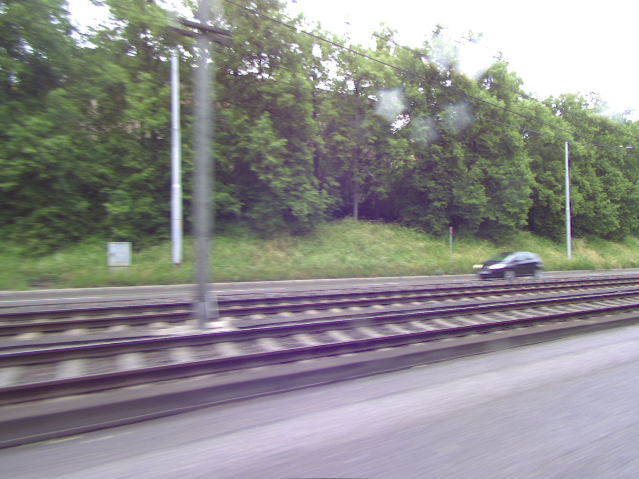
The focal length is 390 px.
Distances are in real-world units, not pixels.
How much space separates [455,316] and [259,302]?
4.86 meters

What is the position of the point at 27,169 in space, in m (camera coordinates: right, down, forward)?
(-12.01, -2.76, 16.54)

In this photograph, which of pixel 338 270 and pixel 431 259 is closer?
pixel 338 270

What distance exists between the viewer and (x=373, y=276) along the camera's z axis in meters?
21.9

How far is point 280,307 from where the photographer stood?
8996 millimetres

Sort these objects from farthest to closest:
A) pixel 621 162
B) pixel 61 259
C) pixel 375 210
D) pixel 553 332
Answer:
pixel 621 162, pixel 375 210, pixel 61 259, pixel 553 332

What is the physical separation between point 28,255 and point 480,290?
1729 centimetres

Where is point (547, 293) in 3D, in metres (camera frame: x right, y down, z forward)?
(7.39, 1.69, 12.51)

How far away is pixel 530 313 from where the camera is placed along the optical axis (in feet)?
30.3

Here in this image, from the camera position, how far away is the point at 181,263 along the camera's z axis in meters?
18.2

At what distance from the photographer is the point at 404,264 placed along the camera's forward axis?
24068 mm

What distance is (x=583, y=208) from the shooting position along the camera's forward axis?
4049 cm

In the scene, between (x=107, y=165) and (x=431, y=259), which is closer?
(x=107, y=165)

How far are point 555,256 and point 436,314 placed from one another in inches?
1156

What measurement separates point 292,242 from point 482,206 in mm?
17314

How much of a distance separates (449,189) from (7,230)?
2866 centimetres

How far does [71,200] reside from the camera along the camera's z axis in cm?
1802

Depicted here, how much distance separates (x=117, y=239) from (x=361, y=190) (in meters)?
25.5

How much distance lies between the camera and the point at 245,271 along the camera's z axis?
18.9 m

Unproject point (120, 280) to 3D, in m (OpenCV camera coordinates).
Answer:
(-7.93, 1.55, 15.90)

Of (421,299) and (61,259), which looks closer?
(421,299)

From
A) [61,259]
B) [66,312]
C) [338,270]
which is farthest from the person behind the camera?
[338,270]

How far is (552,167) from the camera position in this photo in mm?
37726
